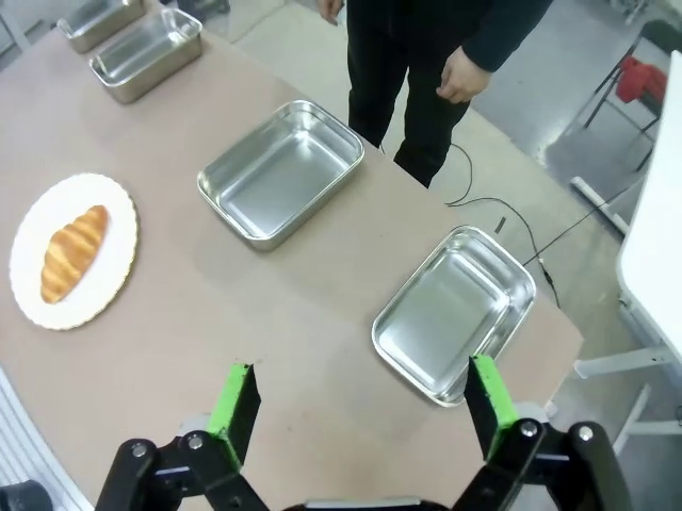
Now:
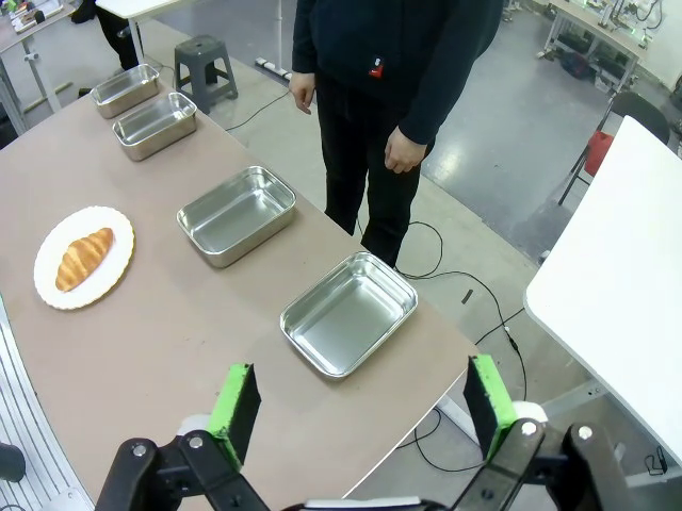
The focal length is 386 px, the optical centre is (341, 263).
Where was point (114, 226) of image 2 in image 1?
[107, 201]
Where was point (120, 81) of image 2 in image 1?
[96, 5]
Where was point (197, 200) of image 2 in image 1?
[222, 157]
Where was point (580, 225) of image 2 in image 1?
[658, 177]
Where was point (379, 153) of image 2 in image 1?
[429, 76]
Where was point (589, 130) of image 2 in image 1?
[614, 52]
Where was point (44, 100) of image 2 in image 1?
[13, 45]
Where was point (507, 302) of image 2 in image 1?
[541, 232]
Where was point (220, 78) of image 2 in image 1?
out of view
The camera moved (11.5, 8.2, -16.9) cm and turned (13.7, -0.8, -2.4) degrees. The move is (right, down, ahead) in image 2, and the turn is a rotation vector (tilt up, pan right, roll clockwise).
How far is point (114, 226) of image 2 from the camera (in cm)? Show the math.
Match in image 1: (107, 201)
Lens distortion: too large to triangulate
Depth ≈ 63.7 cm
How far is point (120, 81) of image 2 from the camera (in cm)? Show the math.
Match in image 1: (96, 5)
Lens distortion: too large to triangulate
Depth ≈ 87.3 cm
